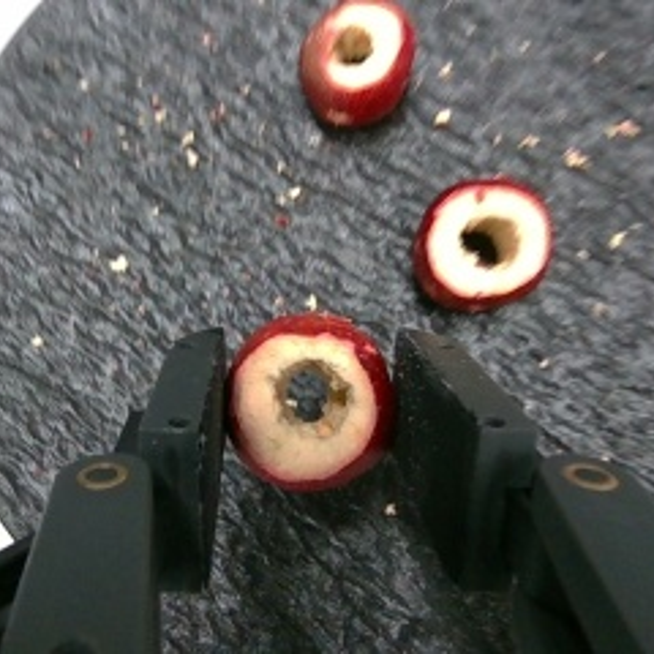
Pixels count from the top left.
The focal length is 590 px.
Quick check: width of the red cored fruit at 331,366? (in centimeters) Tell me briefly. 2.3 centimeters or so.
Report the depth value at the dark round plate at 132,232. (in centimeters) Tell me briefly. Depth: 16.0 centimeters.
